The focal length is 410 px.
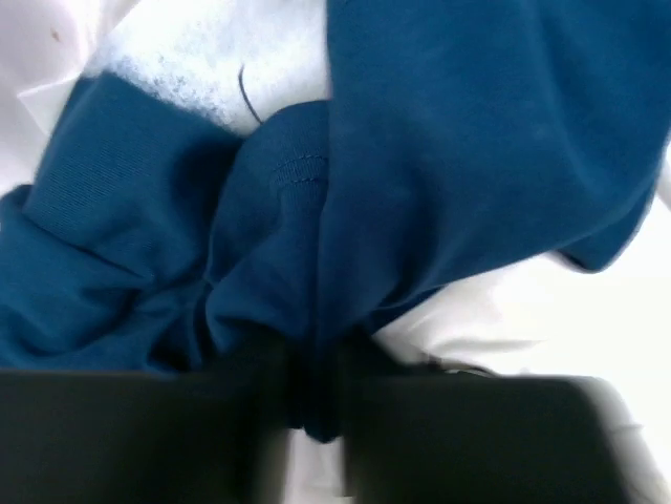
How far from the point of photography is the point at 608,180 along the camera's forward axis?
0.12m

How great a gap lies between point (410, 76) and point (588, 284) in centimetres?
11.2

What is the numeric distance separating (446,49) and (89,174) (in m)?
0.10

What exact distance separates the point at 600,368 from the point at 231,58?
172mm

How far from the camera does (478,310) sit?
168mm

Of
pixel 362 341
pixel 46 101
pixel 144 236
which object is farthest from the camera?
pixel 46 101

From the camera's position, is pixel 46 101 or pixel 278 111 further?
pixel 46 101

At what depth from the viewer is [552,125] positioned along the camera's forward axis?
108mm

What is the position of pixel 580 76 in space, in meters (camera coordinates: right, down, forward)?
(0.070, -0.052, 0.117)

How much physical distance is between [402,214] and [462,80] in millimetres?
38

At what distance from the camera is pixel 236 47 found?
11.2 centimetres

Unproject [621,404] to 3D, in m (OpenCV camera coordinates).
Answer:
(0.111, 0.057, 0.158)

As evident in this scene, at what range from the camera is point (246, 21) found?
0.11m

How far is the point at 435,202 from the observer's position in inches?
4.26

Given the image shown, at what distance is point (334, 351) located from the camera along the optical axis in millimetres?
95

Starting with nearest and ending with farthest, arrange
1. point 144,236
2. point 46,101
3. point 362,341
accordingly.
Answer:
point 362,341 → point 144,236 → point 46,101

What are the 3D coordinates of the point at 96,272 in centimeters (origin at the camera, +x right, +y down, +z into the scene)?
(-6.8, 0.4, 11.6)

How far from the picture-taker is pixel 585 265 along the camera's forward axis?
0.15 meters

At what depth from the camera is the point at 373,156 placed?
10.6 centimetres

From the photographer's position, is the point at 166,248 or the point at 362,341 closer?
the point at 362,341

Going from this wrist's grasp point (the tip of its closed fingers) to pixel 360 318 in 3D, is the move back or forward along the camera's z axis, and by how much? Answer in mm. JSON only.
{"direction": "back", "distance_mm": 42}

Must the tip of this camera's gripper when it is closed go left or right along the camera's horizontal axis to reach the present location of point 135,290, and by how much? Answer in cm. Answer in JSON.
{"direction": "left", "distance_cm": 5.4}

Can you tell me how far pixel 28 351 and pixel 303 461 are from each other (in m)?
0.12

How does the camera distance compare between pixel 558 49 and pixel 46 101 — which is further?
pixel 46 101

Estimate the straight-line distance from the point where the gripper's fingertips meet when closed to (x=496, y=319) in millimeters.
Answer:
75

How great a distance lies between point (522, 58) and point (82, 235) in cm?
13.0

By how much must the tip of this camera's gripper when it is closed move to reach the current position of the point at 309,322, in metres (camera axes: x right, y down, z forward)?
(0.000, 0.000, -0.046)
